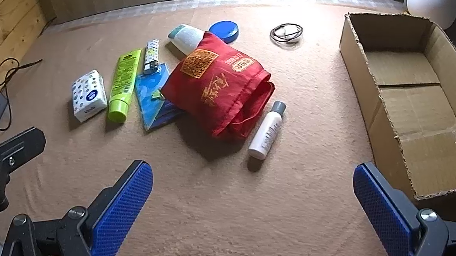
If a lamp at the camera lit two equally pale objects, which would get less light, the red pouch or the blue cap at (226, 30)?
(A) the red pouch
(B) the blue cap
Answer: B
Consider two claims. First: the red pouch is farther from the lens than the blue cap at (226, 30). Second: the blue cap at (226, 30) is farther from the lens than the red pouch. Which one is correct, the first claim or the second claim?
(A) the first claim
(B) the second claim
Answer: B
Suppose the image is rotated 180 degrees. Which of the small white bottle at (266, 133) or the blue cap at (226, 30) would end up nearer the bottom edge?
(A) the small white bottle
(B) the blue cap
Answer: B
